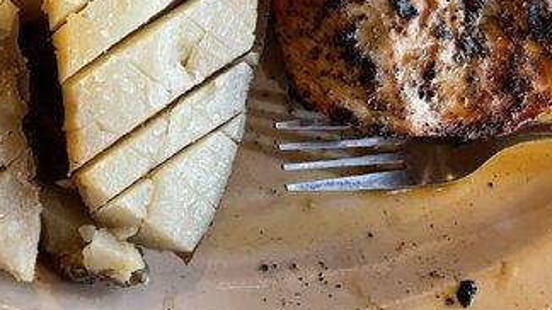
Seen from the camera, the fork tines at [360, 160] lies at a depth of 492 mm.
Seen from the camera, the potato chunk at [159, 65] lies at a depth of 451 mm.
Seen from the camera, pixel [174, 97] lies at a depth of 453 mm.
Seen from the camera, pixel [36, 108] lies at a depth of 469 mm.
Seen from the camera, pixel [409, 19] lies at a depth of 463 mm.
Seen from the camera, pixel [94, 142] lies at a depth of 443 mm.
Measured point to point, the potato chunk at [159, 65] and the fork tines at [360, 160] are 85 mm apart.
